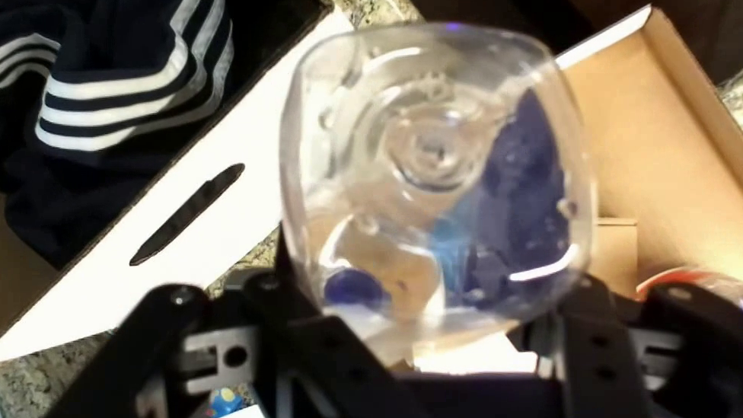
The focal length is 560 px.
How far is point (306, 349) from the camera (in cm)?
9.5
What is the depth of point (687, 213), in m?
0.43
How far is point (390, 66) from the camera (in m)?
0.13
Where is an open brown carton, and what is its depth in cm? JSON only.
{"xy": [676, 148], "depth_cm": 43.5}
